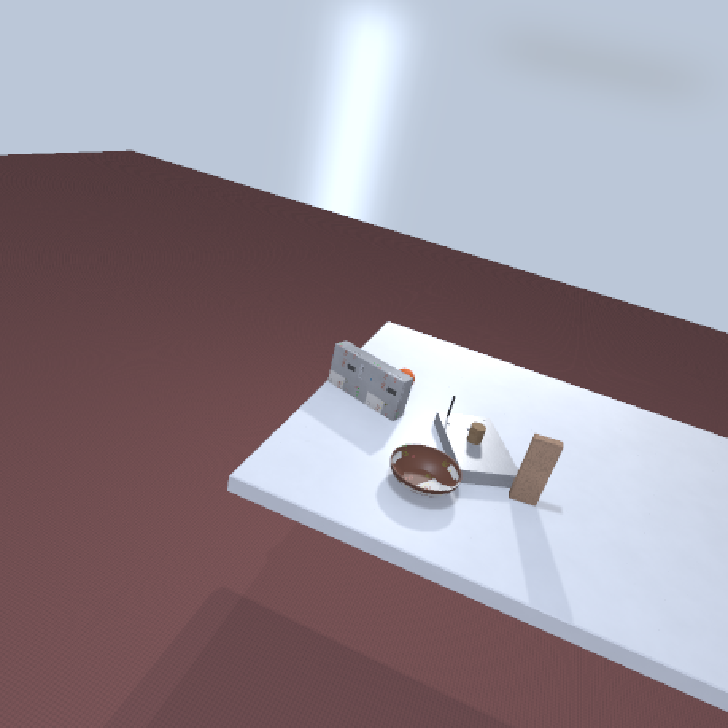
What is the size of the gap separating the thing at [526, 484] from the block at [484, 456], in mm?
11mm
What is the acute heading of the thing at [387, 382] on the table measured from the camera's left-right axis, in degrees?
39 deg
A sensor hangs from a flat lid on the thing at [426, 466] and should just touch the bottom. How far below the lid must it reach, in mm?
27mm
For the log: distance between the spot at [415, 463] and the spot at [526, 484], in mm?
168mm
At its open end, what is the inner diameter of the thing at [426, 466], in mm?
105mm
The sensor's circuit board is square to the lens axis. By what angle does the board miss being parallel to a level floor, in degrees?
64 deg
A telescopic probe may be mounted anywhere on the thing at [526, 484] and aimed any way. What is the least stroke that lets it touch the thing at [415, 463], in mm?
84mm
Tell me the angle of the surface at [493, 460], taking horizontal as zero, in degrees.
0 deg
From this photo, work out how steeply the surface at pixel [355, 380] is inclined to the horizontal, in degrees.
90 deg
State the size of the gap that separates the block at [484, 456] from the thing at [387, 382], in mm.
57mm
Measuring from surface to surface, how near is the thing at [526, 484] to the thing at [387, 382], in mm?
227mm
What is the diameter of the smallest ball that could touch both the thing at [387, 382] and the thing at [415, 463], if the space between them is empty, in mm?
104mm
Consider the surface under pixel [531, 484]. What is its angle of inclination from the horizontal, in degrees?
90 deg
